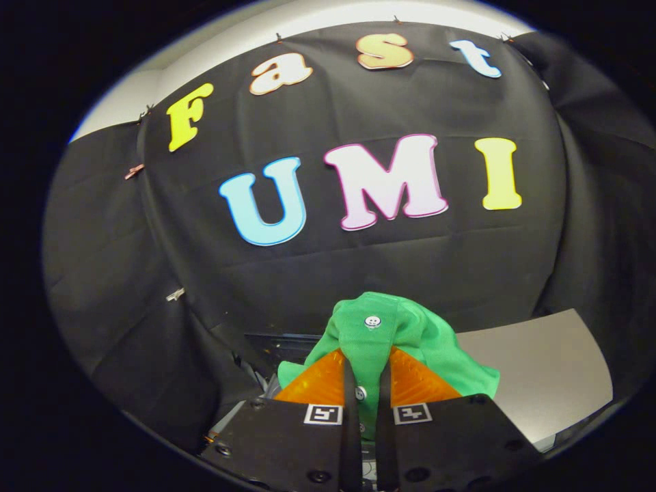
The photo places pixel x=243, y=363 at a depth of 113.6 cm.
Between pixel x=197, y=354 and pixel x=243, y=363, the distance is 30.9 cm.
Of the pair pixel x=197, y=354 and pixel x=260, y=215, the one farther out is pixel x=197, y=354.
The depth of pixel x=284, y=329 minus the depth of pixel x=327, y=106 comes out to 36.9 cm.
